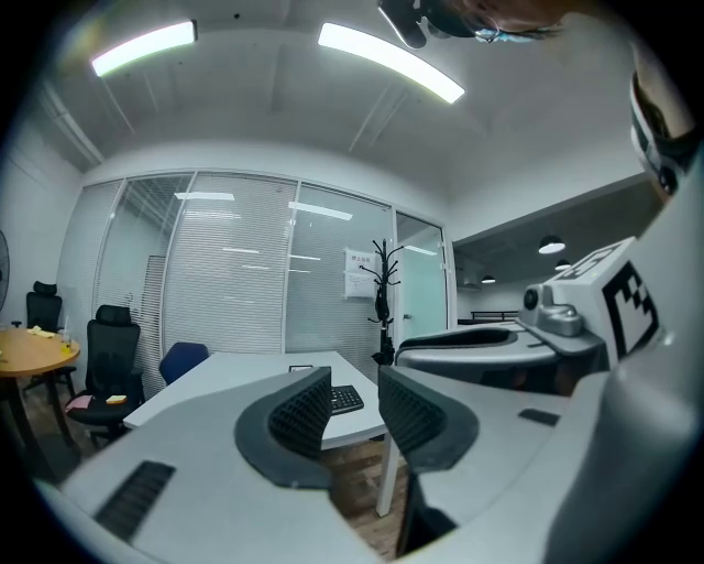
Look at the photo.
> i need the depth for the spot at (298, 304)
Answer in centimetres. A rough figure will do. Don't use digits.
One hundred thirty-six centimetres.
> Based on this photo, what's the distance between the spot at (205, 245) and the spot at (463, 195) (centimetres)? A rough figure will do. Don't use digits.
Three hundred twenty-four centimetres.
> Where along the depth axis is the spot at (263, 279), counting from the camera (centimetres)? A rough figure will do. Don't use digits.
One hundred twenty-eight centimetres.
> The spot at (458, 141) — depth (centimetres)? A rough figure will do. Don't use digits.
One hundred ninety-four centimetres.
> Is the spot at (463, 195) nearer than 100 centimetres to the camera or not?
No.
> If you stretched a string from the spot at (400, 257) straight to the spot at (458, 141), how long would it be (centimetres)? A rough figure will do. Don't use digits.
Two hundred thirty-one centimetres.
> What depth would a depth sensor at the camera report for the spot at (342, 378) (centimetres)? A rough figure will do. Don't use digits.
Eighty-four centimetres.
